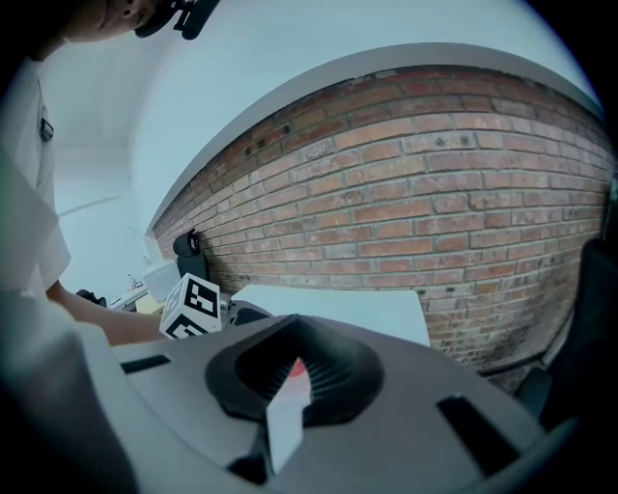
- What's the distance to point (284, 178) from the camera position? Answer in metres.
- 0.485 metres
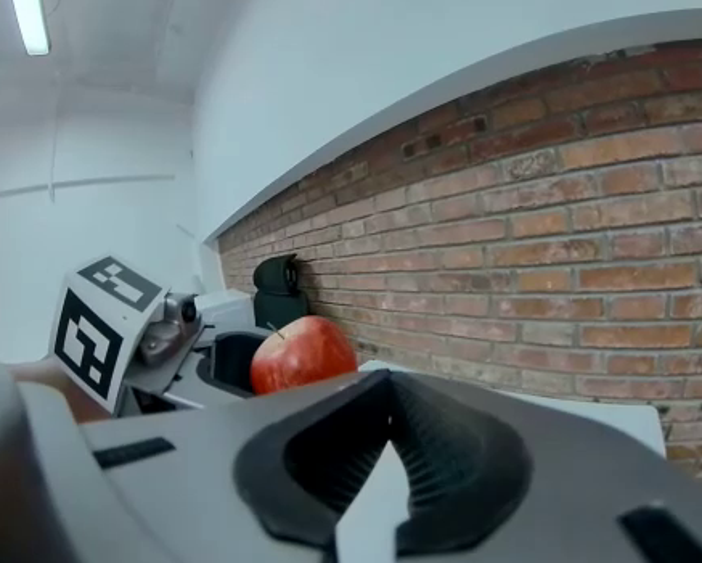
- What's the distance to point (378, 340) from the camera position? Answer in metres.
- 0.781 metres
